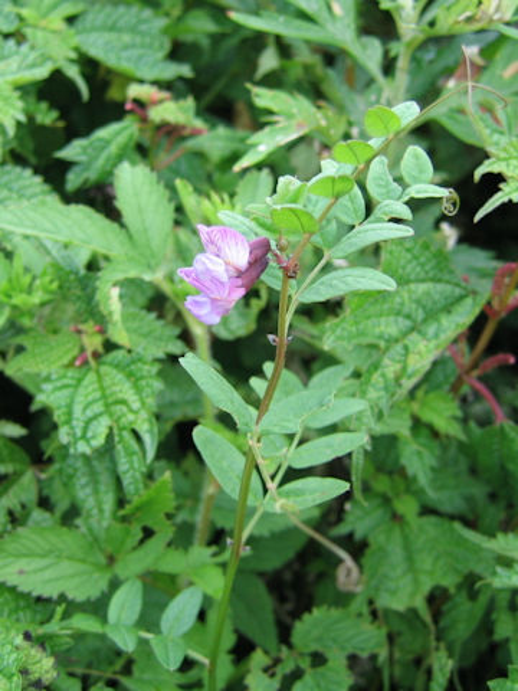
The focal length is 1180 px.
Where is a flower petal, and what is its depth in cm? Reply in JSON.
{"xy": [226, 246], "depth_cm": 21.9}
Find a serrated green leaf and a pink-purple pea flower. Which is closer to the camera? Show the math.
Serrated green leaf: at (423, 553), depth ~ 31.1 cm
Pink-purple pea flower: at (223, 271), depth ~ 21.7 cm
Compare the depths: 21.7 < 31.1
Answer: pink-purple pea flower
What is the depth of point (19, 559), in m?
0.272
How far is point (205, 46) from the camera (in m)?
0.387
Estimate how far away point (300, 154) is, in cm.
37.9
